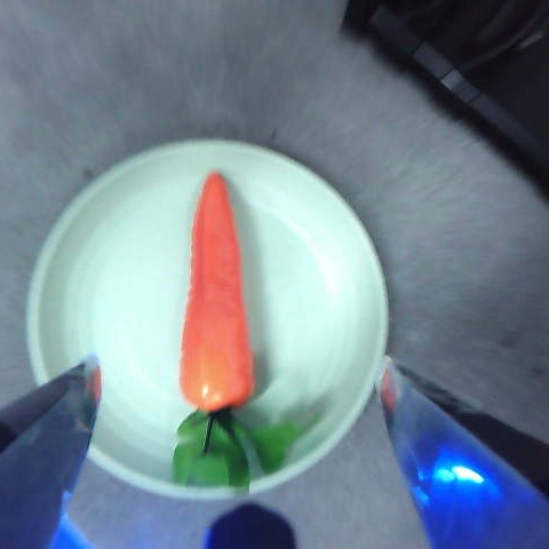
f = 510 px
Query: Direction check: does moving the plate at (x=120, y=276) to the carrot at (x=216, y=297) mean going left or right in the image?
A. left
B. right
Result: B
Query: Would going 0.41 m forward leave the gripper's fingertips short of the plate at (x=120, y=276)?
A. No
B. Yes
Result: A
